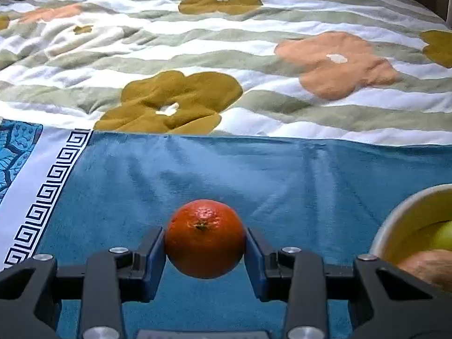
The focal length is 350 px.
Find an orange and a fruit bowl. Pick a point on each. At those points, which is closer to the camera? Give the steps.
Orange: at (203, 239), depth ≈ 11.9 cm
Fruit bowl: at (406, 232), depth ≈ 22.6 cm
Compare the depths: 11.9 < 22.6
Closer: orange
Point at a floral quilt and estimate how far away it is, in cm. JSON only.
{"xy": [180, 57], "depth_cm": 80.3}
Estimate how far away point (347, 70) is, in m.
0.718
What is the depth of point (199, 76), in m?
0.730
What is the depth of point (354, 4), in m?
0.930
